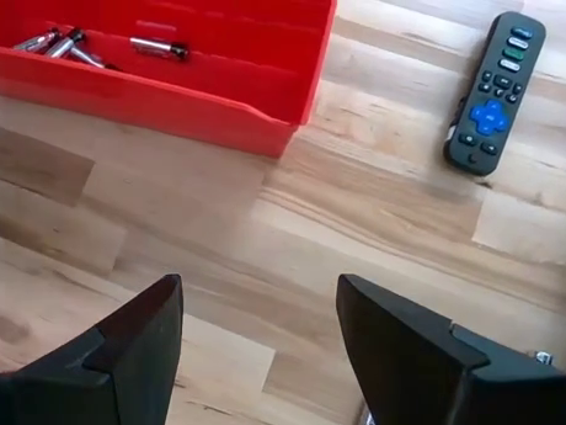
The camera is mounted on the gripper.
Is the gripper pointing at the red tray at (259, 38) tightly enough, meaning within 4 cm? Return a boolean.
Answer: False
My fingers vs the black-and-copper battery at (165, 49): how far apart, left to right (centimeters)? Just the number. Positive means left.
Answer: 6.6
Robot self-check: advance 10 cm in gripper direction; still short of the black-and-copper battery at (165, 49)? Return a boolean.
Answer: True
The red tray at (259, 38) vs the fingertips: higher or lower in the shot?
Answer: Higher
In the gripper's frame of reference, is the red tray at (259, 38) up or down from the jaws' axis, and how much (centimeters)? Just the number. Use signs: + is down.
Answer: -8.0
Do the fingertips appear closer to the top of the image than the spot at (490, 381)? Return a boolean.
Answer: True
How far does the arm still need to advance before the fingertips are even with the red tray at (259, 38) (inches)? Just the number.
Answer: 9.7
